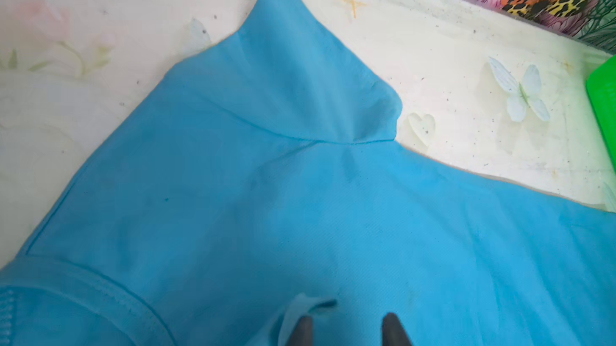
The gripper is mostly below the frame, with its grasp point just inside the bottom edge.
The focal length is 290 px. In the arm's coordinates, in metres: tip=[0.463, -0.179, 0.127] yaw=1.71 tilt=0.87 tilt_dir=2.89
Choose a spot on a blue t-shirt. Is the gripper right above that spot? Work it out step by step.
Blue t-shirt: at (253, 205)
Where the gripper would land: (277, 303)
Gap right in the image ≈ -0.021 m
Gap up in the image ≈ 0.059 m
Image right, in the arm's axes = (cos(yaw), sin(yaw)) = (cos(1.71), sin(1.71)) = (-0.139, 0.990)
Image up, in the arm's axes = (-sin(yaw), cos(yaw)) = (-0.990, -0.139)
Move = gap right × image right + gap up × image up = -0.021 × (-0.139, 0.990) + 0.059 × (-0.990, -0.139) = (-0.055, -0.029) m
Goal = tip + move = (0.463, -0.179) + (-0.055, -0.029) = (0.408, -0.208) m
Distance to move = √((-0.055)² + (-0.029)²) = 0.062 m
Lined up (within 0.02 m)? 0.062 ≥ 0.02, so no
